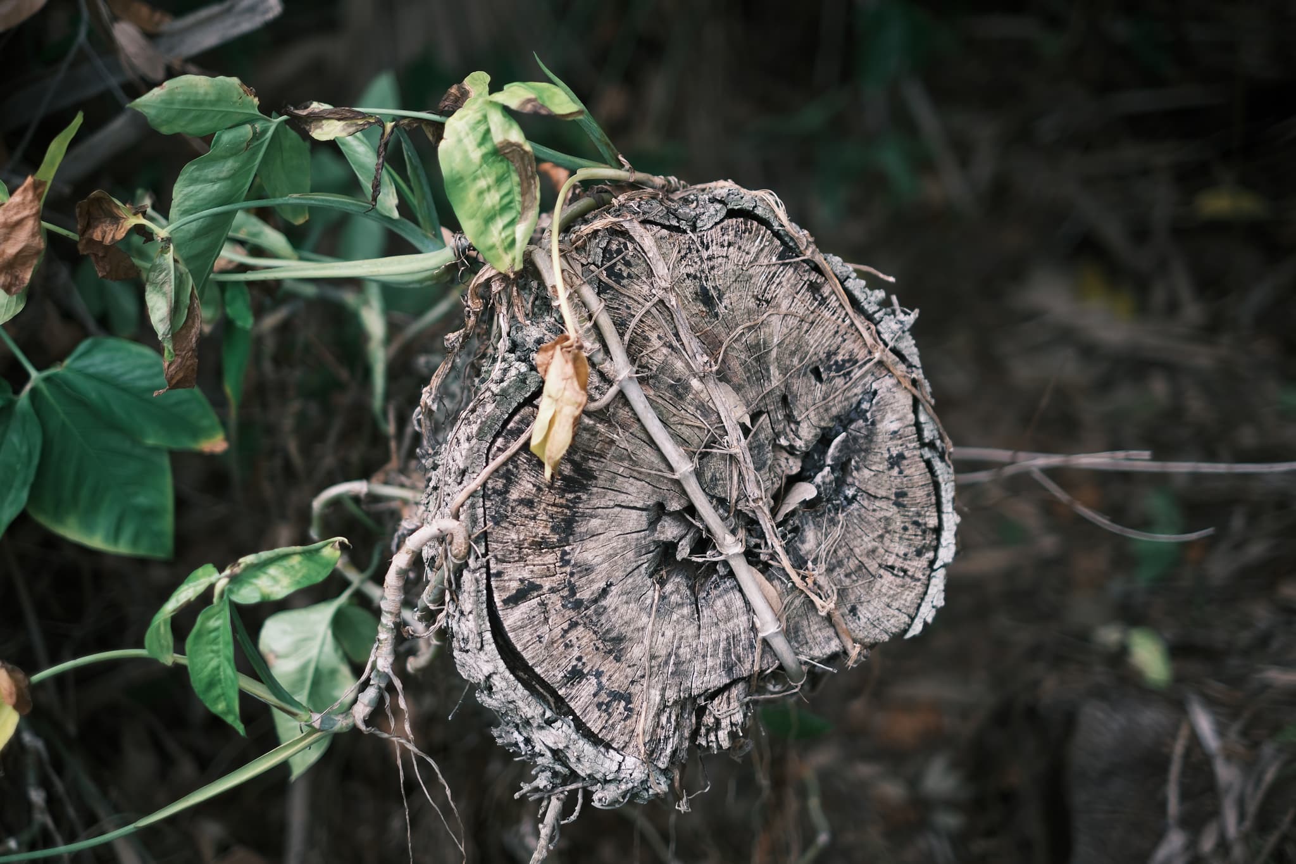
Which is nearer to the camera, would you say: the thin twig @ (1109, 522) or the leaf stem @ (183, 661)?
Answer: leaf stem
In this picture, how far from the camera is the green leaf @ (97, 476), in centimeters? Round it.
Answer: 36
